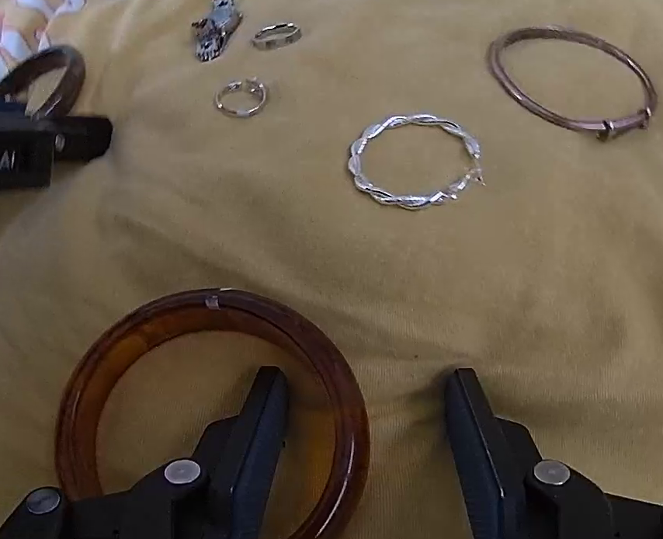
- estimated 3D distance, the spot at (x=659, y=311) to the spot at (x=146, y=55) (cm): 21.6
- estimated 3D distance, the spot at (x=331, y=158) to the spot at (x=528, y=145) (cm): 6.2
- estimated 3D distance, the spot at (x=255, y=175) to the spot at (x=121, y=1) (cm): 17.5
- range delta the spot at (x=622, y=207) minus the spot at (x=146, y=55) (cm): -6.6
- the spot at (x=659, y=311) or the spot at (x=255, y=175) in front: spot at (x=659, y=311)
